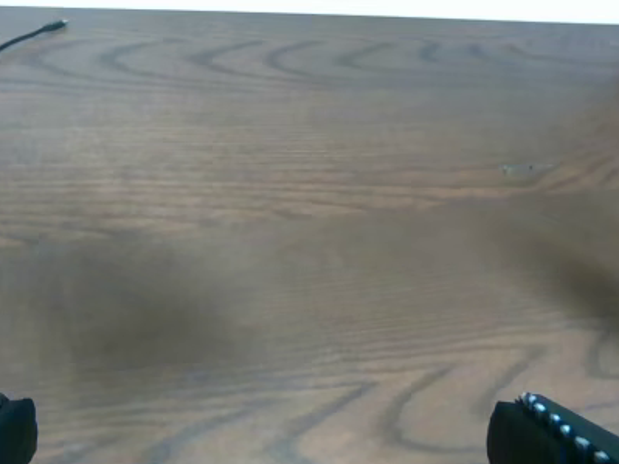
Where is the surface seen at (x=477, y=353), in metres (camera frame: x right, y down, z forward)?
(0.159, 0.116, 0.493)

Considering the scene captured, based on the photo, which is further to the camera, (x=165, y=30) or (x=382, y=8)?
(x=382, y=8)

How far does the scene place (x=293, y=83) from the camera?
25.15 inches

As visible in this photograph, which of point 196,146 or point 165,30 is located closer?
point 196,146

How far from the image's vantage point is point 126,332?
16.18 inches

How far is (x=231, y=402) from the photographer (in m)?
0.403

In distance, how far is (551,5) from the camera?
0.858m

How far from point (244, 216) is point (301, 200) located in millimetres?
67

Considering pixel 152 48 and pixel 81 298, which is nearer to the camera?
pixel 81 298

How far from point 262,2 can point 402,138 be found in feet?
0.895

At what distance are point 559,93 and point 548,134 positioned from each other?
103 millimetres

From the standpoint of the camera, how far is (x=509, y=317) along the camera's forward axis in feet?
1.730

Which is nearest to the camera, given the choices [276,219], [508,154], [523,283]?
[276,219]

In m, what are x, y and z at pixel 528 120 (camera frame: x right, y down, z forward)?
(0.297, -0.153, 0.721)

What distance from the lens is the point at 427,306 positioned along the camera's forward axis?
1.666 ft

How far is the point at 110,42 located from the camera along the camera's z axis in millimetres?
596

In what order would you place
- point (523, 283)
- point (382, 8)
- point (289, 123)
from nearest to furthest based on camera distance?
point (523, 283) → point (289, 123) → point (382, 8)

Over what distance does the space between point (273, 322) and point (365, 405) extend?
10.7cm

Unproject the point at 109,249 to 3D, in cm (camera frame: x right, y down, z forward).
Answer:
(-18.5, 1.6, 44.9)

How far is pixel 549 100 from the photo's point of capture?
76.0 cm

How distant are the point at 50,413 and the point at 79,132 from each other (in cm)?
28.9

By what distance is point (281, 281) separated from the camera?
18.85 inches

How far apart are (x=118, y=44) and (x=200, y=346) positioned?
39.6cm
